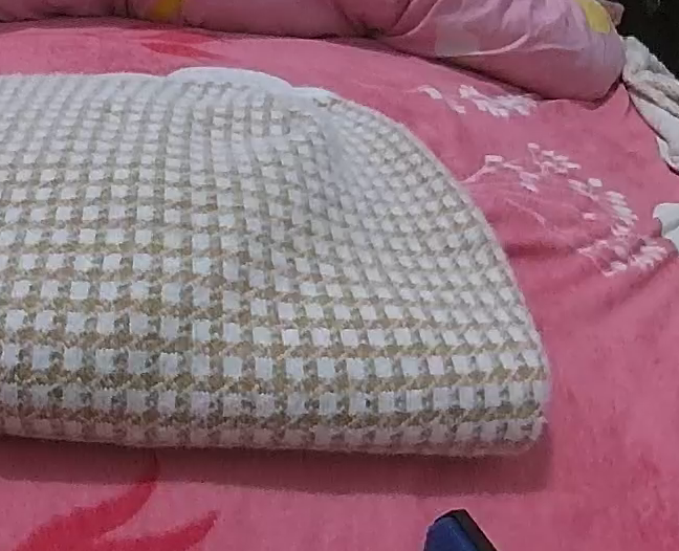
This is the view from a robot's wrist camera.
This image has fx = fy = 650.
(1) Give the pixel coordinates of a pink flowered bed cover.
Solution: 272,514
